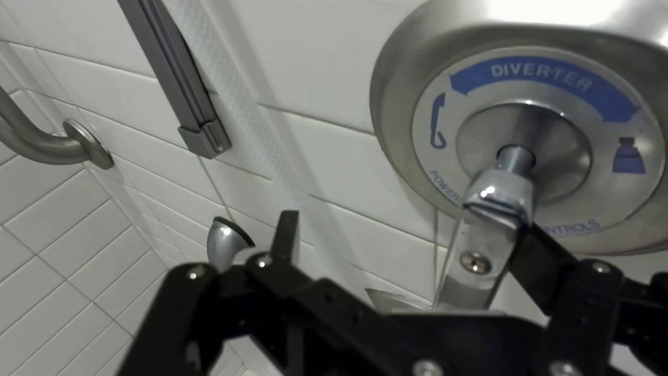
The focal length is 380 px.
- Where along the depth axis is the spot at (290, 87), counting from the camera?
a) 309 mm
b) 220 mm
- b
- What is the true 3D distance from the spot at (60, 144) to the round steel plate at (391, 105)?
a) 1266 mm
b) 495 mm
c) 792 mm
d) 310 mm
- b
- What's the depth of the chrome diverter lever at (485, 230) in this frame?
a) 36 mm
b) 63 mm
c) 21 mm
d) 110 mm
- d
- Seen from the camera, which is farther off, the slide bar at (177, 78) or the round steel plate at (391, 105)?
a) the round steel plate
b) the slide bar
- b
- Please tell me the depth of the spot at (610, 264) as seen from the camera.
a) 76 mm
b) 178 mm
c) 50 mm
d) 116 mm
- d
